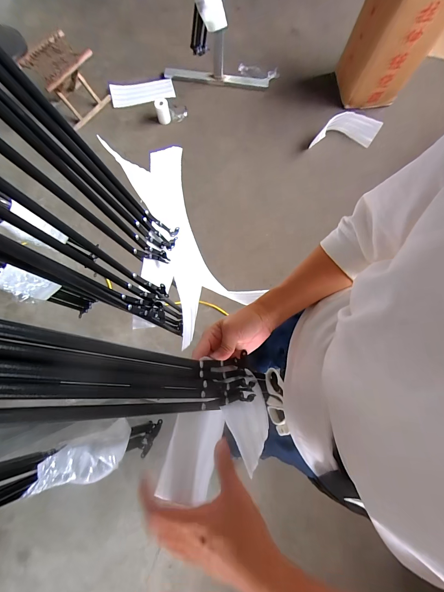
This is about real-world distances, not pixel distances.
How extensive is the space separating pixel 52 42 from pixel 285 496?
237.1cm

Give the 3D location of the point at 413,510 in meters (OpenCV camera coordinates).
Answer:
(0.115, 0.129, 0.166)

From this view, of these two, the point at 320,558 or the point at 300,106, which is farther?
the point at 300,106

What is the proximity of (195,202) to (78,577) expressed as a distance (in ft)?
5.58

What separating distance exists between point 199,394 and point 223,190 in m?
1.37

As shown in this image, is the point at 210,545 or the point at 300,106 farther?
the point at 300,106

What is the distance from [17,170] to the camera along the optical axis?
444 mm

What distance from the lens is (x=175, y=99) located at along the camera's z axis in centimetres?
159.5

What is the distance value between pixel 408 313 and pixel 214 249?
1244 mm

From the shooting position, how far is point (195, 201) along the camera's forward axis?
1.44m

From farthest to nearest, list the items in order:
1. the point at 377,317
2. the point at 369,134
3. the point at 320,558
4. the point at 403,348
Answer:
the point at 369,134 > the point at 320,558 > the point at 377,317 > the point at 403,348

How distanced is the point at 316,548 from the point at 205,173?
180.7cm

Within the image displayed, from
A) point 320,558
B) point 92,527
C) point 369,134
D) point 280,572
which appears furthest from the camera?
point 369,134

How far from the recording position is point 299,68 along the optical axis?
1.93 meters

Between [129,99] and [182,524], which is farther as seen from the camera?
[129,99]

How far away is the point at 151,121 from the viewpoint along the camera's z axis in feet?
5.14

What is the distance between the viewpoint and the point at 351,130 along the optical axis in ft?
4.86

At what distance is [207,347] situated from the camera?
350mm

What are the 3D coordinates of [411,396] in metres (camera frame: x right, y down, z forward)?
(0.124, 0.066, 0.180)

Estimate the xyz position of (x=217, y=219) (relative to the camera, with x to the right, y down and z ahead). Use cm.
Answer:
(-2.2, -40.6, 142.7)

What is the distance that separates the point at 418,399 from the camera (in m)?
0.17

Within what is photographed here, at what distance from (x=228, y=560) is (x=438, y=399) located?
0.705ft

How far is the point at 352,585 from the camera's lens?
3.413 feet
